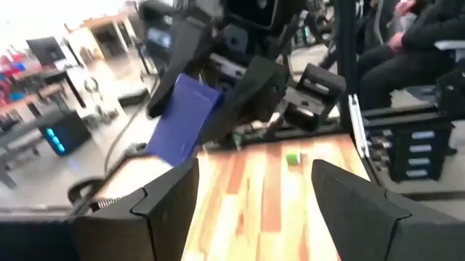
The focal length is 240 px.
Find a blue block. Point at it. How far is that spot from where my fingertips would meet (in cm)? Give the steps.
Where the fingertips would meet: at (256, 173), depth: about 11.0 cm
Blue block: at (194, 101), depth: about 15.6 cm
Forward = object depth - fingertip depth = 15.6 - 11.0 = 4.6 cm
Right of the fingertips: about -3.7 cm
Down from the fingertips: about -4.0 cm
Straight-line distance = sqrt(forward^2 + right^2 + down^2) = sqrt(4.6^2 + (-3.7)^2 + (-4.0)^2) = 7.1 cm
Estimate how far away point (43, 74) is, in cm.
348.5
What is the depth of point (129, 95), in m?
4.04
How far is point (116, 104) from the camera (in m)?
4.12
